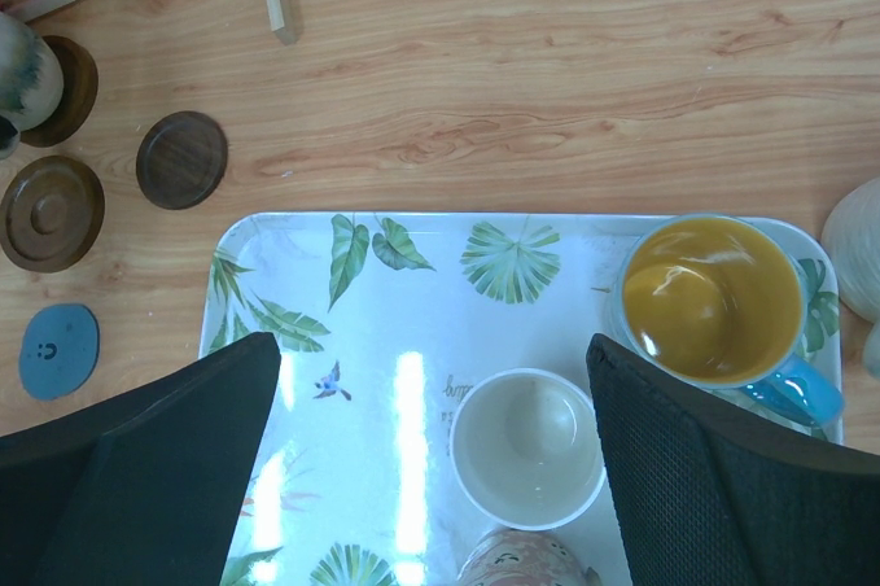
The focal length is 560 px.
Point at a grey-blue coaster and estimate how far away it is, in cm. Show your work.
Position in the image: (58, 355)
Edges: (59, 305), (59, 396)
Apparent size = 396 - 305 = 91 px
Physical size: about 8.0 cm
Depth = focal length * physical size / apparent size = 560 * 8.0 / 91 = 49.2 cm
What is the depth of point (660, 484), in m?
0.10
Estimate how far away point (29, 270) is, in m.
0.52
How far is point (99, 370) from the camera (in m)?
0.48
